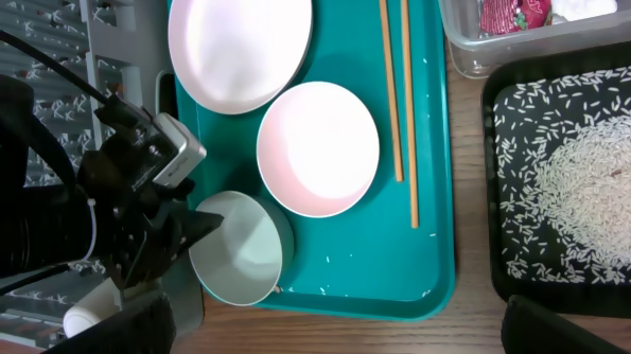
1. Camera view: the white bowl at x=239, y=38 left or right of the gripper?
left
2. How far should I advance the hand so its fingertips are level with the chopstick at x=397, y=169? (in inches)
9.0
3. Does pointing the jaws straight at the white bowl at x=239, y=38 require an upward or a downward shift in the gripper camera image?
up
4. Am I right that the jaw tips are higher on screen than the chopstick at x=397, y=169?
no
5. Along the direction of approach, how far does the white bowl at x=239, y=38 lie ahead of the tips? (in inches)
13.3
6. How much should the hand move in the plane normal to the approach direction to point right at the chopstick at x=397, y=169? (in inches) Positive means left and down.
[-2.2, 1.8]
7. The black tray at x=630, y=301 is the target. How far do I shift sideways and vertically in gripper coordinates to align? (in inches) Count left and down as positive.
[-8.8, 4.6]
